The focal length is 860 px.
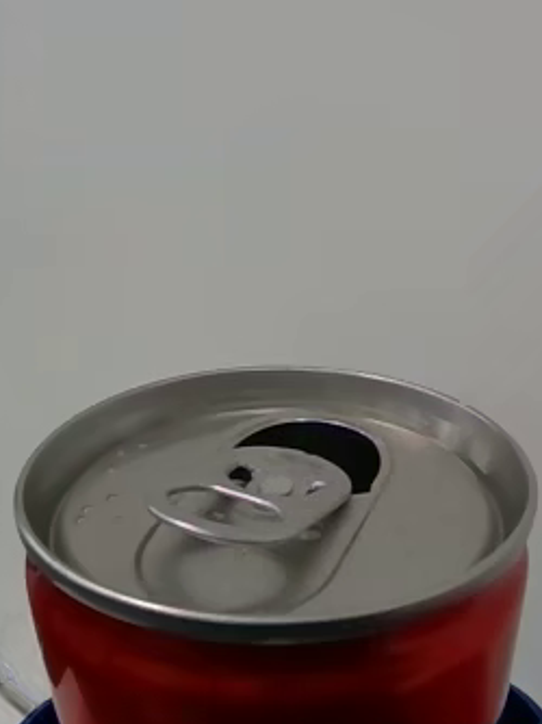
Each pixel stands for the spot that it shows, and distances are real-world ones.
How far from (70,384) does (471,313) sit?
272mm

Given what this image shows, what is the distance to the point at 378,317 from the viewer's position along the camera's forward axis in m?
0.283

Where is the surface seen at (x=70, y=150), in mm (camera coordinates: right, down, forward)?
(-91, -95, 392)

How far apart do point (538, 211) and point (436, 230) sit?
0.114 ft

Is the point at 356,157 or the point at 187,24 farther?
the point at 187,24

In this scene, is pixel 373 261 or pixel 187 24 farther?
pixel 187 24

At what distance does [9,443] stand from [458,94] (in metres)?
0.413

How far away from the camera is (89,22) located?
0.353 meters

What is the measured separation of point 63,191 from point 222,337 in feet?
0.392

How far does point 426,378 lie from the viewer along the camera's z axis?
0.275 meters

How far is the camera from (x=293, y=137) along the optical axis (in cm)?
28.7

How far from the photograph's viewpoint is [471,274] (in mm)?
250

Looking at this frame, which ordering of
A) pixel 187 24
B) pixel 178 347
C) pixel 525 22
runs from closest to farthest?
1. pixel 525 22
2. pixel 187 24
3. pixel 178 347

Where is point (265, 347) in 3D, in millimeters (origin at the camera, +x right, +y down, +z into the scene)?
(-2, -5, 331)

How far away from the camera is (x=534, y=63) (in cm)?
21.8

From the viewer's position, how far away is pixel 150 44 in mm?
329

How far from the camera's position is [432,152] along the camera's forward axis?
0.248m
